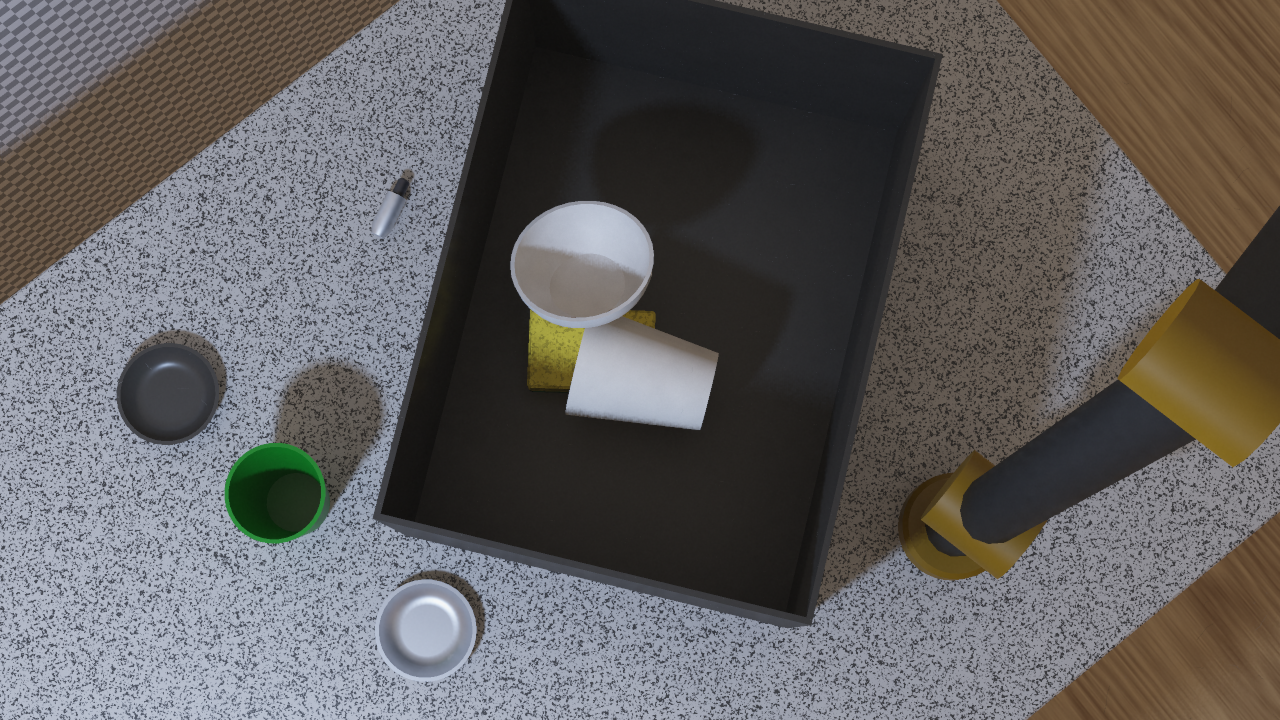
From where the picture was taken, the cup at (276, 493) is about 1.68 m away.
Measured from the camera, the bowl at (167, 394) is 1.69 m away.
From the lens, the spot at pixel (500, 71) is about 1.54 m away.
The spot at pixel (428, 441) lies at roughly 1.64 m from the camera.
